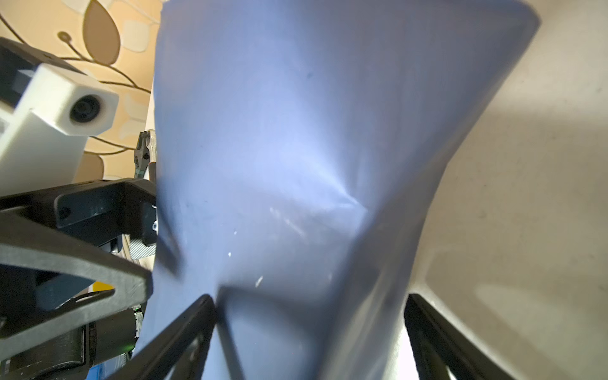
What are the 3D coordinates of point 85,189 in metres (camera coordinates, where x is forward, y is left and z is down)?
(0.161, 0.168, 0.003)

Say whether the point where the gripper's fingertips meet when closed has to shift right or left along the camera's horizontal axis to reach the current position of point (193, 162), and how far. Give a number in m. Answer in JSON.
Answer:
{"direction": "left", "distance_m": 0.047}

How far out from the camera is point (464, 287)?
0.098 m

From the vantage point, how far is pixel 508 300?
0.088 m

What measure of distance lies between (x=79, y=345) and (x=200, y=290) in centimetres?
38.8

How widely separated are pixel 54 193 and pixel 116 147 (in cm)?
51.4

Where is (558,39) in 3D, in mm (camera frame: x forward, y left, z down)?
(81, -96, -52)

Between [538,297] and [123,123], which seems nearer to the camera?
[538,297]

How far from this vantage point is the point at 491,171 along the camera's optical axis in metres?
0.093

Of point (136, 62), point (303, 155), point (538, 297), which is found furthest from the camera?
point (136, 62)

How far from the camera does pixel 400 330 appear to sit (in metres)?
0.112

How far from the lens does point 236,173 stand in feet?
0.243

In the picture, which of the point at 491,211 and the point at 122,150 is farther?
the point at 122,150

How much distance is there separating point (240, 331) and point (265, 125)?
0.275ft

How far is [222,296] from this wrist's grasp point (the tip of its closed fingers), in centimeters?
4.0

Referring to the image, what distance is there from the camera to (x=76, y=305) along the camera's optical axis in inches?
4.80

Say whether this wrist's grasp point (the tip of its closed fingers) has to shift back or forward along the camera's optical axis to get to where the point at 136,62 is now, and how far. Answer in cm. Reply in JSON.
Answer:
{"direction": "forward", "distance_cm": 41.8}

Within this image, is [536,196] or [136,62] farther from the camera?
[136,62]

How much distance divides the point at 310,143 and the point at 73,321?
0.169 meters

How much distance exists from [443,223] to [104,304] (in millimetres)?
189

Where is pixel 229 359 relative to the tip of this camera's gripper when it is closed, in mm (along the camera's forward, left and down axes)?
(-2, 35, 20)

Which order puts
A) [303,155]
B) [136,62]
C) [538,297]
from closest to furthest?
[303,155]
[538,297]
[136,62]

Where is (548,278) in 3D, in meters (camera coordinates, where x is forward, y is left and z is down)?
(0.082, -0.093, 0.033)

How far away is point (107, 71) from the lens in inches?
19.08

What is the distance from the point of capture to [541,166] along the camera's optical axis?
0.084m

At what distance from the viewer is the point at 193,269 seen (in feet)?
0.341

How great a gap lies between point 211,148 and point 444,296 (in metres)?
0.121
